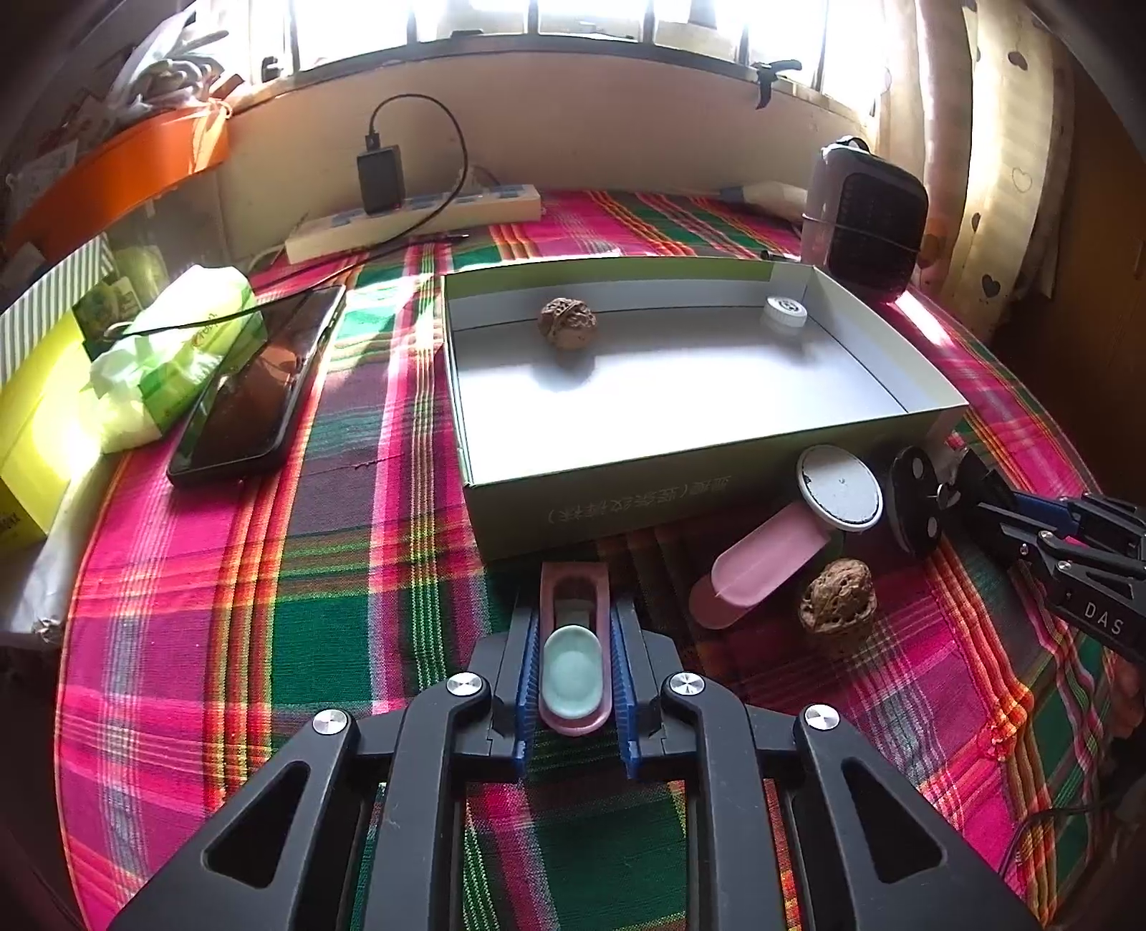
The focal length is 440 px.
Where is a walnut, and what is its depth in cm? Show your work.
Position in the image: (566, 322)
Opposite edges: (538, 324), (596, 324)
Apparent span = 596 − 538 = 58 px
True span ≈ 2.7 cm
Depth = focal length × true span / apparent span = 440 × 2.7 / 58 = 20.5 cm
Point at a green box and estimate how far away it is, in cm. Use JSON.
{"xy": [665, 472], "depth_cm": 12.3}
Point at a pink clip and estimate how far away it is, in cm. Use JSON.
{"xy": [574, 644], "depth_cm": 10.1}
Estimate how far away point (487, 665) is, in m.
0.086
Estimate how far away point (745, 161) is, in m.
0.446
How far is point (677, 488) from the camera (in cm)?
13.0
